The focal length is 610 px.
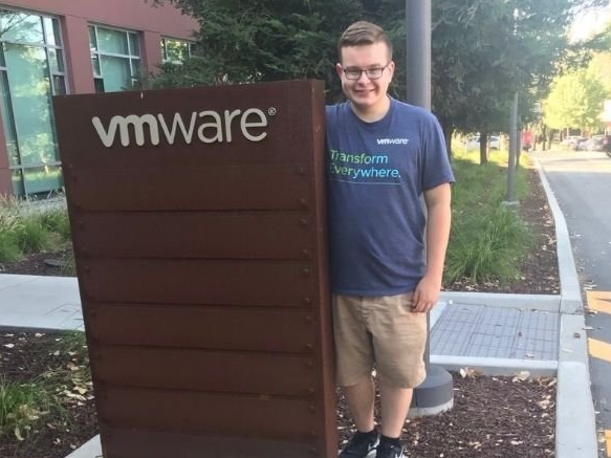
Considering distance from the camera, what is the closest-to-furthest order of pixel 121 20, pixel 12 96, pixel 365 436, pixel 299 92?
pixel 299 92, pixel 365 436, pixel 12 96, pixel 121 20

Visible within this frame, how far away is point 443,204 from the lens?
7.64ft

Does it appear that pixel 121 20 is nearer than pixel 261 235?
No

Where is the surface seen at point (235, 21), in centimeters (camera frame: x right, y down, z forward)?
(-63, -186, 547)

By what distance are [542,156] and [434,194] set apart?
45292mm

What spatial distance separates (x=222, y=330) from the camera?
2356 mm

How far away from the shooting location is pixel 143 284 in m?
2.41

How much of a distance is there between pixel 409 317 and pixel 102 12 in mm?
13917

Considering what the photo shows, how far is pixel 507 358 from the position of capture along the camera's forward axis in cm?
416

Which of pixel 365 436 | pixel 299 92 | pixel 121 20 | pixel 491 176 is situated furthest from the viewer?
pixel 491 176

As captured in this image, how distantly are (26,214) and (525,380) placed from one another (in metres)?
7.39

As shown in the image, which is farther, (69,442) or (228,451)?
(69,442)

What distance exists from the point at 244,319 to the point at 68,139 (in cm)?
97

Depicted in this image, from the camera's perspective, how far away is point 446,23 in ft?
16.7

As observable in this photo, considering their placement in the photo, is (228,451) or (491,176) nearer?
(228,451)

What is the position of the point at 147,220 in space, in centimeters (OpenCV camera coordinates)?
(-61, -3, 235)

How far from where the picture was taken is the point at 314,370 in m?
2.30

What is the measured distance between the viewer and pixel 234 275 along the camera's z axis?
7.55ft

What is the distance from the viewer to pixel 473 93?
20.6 feet

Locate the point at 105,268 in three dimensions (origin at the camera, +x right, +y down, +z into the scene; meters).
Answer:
(-0.80, 0.16, 2.44)

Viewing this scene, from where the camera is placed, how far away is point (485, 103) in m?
6.93

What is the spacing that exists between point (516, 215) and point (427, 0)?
5841 mm

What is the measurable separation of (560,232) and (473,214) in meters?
1.45
